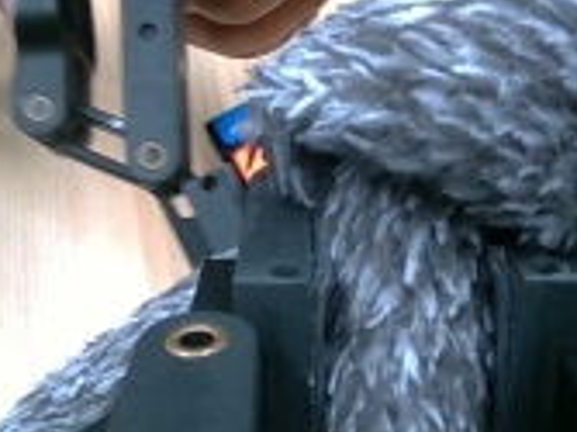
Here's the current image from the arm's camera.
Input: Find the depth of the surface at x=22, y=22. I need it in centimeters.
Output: 13.1
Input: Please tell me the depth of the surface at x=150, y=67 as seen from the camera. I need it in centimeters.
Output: 13.4
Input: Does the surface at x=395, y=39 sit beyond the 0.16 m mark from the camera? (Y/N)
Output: N
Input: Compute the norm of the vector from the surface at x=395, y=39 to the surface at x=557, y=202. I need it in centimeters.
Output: 2.3
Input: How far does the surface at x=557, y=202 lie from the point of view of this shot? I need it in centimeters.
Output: 7.4
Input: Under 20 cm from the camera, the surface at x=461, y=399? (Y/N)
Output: Y
